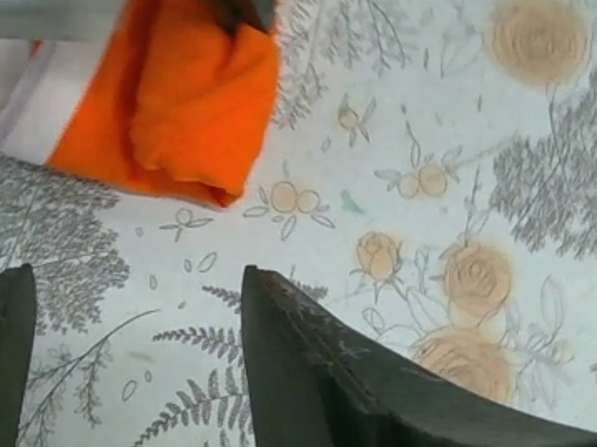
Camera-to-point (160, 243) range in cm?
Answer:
28.9
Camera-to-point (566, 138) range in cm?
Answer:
32.3
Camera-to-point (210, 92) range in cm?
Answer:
26.4
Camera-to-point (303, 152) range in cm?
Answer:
30.4
